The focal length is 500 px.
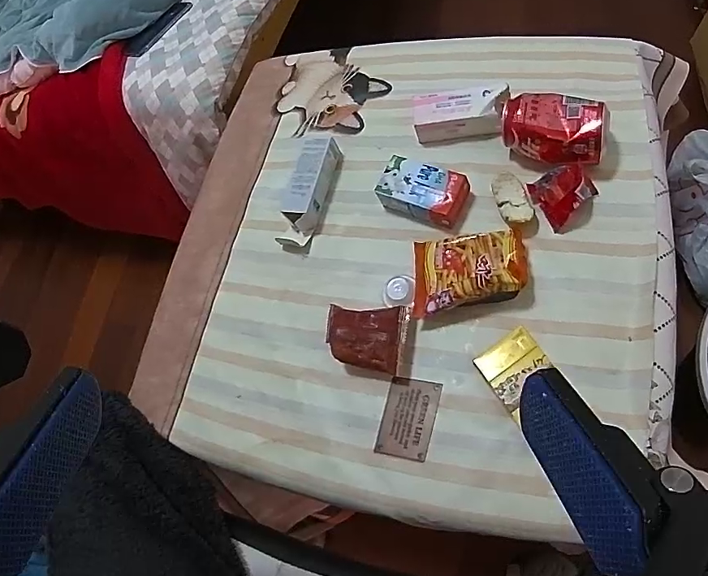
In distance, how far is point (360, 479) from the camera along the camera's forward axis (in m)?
0.441

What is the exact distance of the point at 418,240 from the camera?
51.4 centimetres

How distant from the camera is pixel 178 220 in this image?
0.982 meters

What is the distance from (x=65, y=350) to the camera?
1.188 meters

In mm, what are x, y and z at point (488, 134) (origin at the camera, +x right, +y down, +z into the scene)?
(154, -169, 532)

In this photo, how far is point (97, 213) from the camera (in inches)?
42.22

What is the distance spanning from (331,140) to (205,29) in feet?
1.263

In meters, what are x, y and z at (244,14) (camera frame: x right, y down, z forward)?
(-0.179, -0.457, 0.737)

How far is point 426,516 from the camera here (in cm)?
41.4

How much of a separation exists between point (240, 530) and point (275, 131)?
49.6 centimetres

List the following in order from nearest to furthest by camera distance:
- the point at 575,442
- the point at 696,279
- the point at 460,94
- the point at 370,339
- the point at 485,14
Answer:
the point at 575,442
the point at 370,339
the point at 460,94
the point at 696,279
the point at 485,14

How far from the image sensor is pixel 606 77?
0.507 m

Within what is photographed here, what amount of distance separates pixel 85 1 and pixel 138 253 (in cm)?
66.6

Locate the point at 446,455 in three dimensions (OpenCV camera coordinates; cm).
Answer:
(8.3, 15.0, 42.5)

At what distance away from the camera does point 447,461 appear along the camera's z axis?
423 millimetres

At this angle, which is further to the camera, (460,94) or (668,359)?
(460,94)

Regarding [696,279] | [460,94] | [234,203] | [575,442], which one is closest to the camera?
[575,442]

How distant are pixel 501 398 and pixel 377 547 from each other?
1.710 ft

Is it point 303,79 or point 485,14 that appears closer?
point 303,79

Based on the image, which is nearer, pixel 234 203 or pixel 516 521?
pixel 516 521

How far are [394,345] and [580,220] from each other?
223mm

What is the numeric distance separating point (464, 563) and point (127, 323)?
927mm

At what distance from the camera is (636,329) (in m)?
0.405
